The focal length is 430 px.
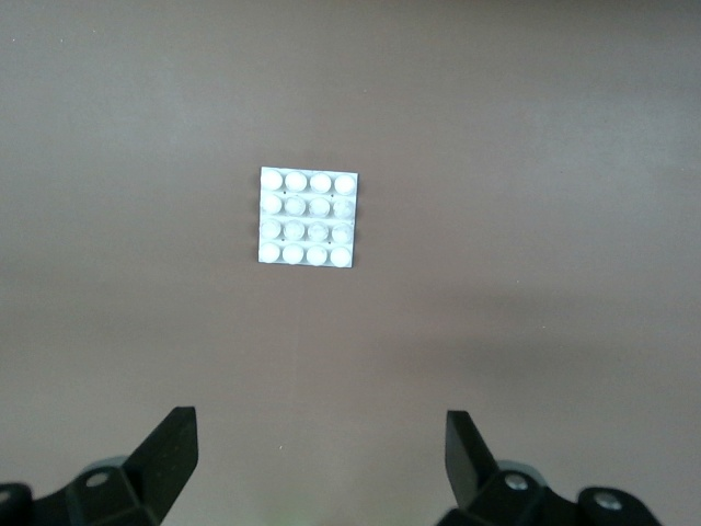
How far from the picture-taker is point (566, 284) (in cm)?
58.9

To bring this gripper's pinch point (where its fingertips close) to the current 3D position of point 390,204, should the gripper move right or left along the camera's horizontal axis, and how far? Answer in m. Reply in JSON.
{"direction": "right", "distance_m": 0.061}

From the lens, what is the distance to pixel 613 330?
60.0 cm

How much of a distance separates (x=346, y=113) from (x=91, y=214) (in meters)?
0.37

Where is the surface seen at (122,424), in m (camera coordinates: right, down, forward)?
(-0.339, 0.235, 0.616)

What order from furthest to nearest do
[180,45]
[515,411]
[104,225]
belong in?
[515,411]
[104,225]
[180,45]

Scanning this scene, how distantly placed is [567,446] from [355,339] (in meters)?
0.36

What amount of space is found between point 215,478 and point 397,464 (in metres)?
0.27

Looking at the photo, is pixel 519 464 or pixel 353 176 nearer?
pixel 353 176

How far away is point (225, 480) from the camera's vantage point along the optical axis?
2.076ft

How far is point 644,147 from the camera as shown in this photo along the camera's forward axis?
56.0 centimetres

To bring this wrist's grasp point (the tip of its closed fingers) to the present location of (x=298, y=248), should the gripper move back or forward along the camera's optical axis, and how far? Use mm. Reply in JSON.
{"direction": "forward", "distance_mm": 404}

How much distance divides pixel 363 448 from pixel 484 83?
1.758 ft

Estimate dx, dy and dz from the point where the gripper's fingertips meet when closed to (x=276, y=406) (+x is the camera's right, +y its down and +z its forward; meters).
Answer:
(-0.101, 0.145, 0.450)

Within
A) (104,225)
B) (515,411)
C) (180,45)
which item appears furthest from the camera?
(515,411)

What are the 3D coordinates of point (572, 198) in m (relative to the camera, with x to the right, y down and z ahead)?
(0.296, -0.089, 0.570)

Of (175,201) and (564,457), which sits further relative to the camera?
(564,457)

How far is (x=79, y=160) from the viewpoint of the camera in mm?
556

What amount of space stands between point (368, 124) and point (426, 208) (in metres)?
0.14

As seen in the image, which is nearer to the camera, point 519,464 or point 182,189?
point 182,189

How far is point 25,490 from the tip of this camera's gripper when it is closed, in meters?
0.14

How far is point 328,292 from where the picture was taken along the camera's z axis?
1.931 feet

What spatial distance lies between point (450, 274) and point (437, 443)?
0.834ft

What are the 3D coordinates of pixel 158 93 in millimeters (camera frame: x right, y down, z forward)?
(-251, -221, 542)

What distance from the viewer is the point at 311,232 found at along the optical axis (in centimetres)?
56.4

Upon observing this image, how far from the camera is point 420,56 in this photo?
1.765ft

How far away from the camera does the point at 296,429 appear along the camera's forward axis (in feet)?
2.03
